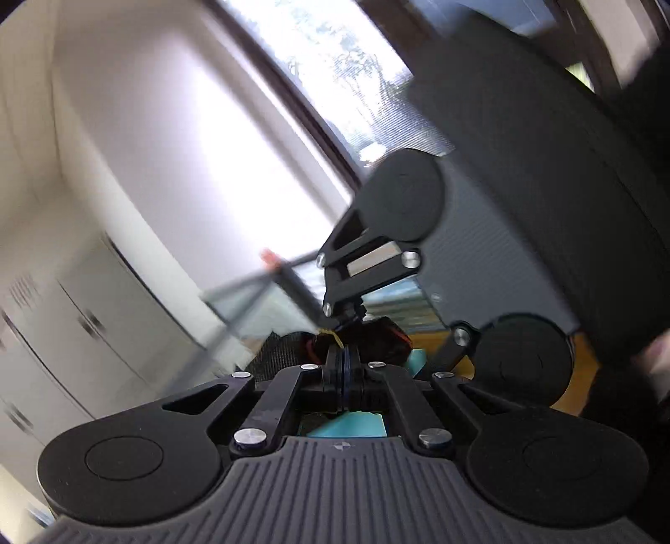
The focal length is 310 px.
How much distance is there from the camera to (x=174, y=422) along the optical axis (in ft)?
0.206

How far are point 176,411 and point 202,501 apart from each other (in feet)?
0.123

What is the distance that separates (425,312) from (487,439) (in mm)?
522

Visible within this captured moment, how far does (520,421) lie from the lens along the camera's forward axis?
63 mm

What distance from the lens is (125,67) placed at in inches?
41.33

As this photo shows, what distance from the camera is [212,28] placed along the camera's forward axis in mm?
1321

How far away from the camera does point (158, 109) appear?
119.0 centimetres

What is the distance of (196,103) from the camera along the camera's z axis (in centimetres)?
132.4

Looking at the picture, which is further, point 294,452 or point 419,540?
point 294,452

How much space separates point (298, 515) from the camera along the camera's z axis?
1.64 inches

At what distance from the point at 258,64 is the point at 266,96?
0.752 feet

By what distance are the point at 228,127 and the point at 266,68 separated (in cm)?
46.1

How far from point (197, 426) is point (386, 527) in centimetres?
4.9

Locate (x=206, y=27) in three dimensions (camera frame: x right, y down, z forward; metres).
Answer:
(-0.835, -1.523, 1.320)

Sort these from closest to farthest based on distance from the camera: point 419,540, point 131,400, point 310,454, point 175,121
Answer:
point 419,540 < point 310,454 < point 175,121 < point 131,400

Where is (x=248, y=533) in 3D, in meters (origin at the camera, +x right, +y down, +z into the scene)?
(-0.015, 0.041, 0.036)

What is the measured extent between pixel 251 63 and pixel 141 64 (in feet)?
2.139

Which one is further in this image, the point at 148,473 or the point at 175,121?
the point at 175,121

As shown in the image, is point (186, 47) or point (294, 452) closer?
point (294, 452)

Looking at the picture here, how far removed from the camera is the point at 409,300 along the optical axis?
1.895ft

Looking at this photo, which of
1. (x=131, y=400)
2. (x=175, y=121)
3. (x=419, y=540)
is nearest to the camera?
(x=419, y=540)

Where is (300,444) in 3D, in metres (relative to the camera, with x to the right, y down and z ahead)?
(-0.009, 0.037, 0.061)

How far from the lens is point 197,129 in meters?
1.326
